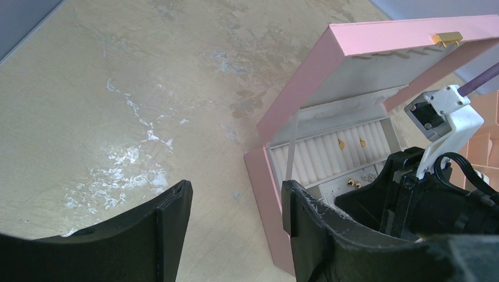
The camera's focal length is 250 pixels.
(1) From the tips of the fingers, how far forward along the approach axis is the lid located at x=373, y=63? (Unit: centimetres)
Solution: Around 14.2 cm forward.
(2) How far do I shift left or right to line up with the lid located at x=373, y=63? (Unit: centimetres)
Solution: Probably 12.5 cm right.
